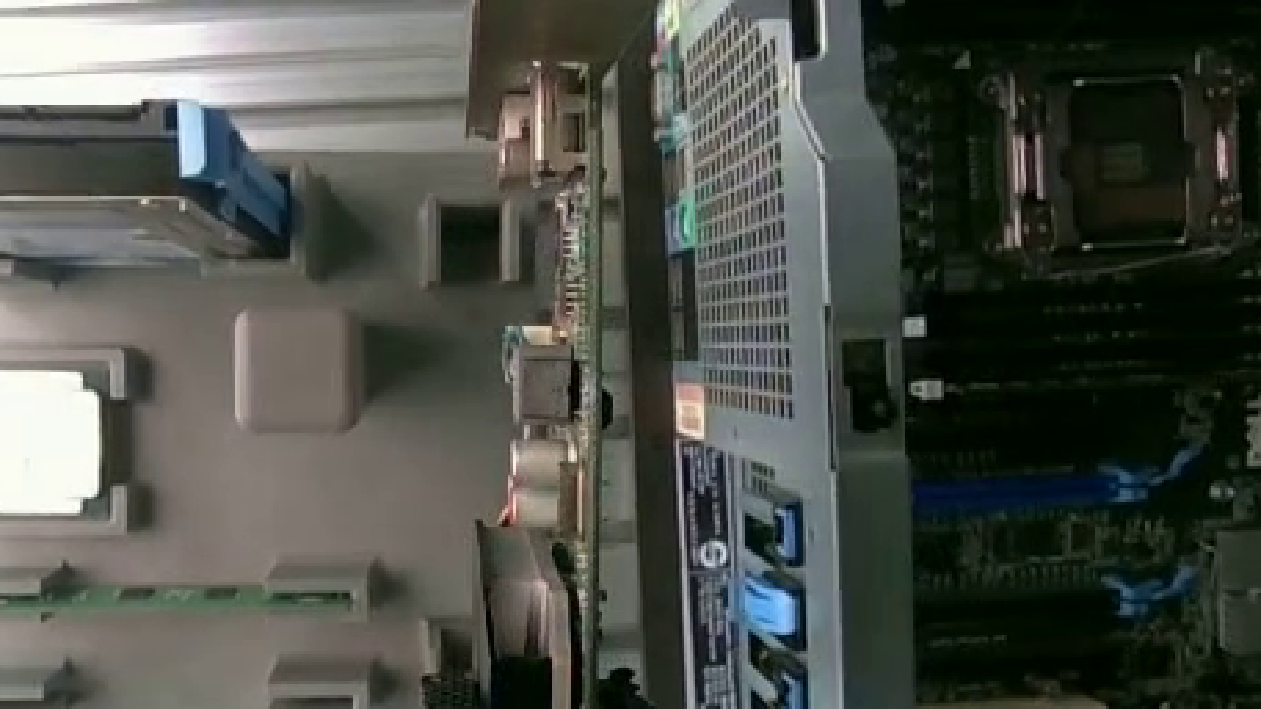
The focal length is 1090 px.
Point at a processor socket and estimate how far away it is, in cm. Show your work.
Position in the image: (1121, 147)
Edge pixels: (1006, 162), (1237, 143)
Size in the image = √((1237 − 1006)² + (162 − 143)²) = 232 px
Actual size ≈ 8.6 cm
Distance = focal length × actual size ÷ size in the image = 1090 × 8.6 ÷ 232 = 40.4 cm
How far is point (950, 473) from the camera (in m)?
0.39
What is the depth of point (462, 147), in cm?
39.7
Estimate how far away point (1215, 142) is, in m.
0.39
